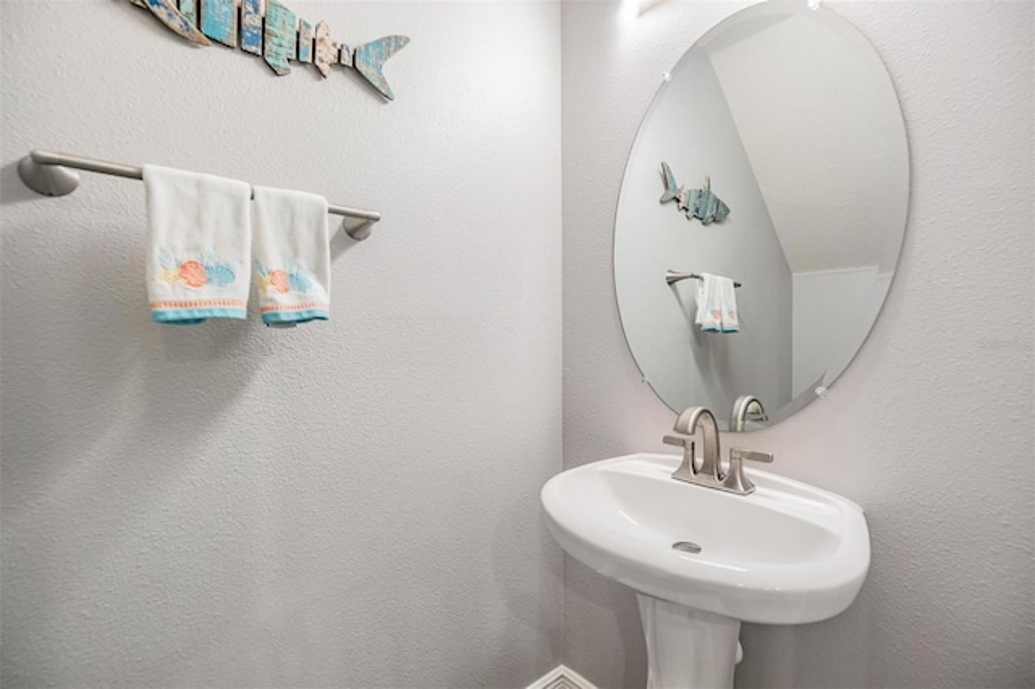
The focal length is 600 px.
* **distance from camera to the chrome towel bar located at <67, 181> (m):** 0.797
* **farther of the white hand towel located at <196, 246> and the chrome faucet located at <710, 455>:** chrome faucet
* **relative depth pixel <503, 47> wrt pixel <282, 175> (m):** 0.310
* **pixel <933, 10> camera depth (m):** 0.903
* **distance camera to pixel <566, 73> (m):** 1.425
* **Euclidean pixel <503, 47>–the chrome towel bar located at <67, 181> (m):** 0.876
